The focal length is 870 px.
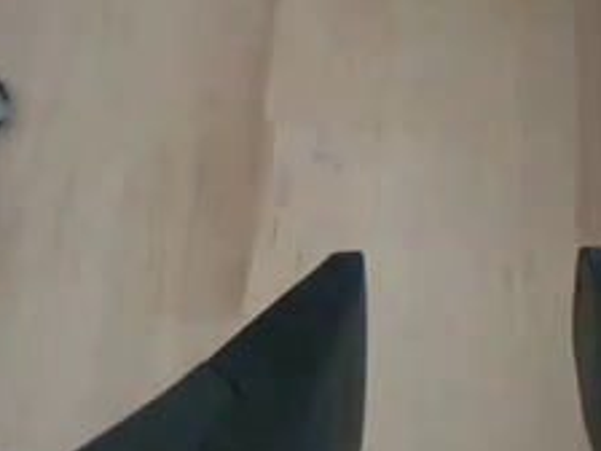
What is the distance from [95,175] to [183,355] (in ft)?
0.241

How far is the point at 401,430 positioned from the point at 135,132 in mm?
140

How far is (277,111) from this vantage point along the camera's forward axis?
31.7 centimetres

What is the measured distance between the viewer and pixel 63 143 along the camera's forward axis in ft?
1.051

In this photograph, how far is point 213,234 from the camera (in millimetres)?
302

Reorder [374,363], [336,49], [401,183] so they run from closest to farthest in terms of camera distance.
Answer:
1. [374,363]
2. [401,183]
3. [336,49]

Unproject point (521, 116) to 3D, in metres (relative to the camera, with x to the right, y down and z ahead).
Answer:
(0.080, -0.039, 0.306)

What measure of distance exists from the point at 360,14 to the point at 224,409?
280mm

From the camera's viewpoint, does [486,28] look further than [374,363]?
Yes

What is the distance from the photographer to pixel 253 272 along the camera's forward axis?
0.295m

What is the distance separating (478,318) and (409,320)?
23mm

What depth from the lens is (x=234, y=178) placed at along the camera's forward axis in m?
0.309

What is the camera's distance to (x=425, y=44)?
32.1 centimetres

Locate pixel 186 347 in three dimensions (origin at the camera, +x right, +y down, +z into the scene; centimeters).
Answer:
(-3.5, 3.8, 28.9)

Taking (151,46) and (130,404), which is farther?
(151,46)

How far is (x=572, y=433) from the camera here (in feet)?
0.872

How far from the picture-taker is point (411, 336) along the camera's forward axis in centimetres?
28.2

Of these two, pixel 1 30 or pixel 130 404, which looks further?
pixel 1 30

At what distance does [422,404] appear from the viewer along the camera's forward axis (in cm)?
27.4

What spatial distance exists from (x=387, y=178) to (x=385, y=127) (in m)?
0.020

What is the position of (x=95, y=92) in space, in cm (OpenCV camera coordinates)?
(-7.4, -5.0, 32.7)

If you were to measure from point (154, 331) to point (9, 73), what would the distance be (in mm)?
117

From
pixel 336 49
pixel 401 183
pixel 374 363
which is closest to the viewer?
pixel 374 363
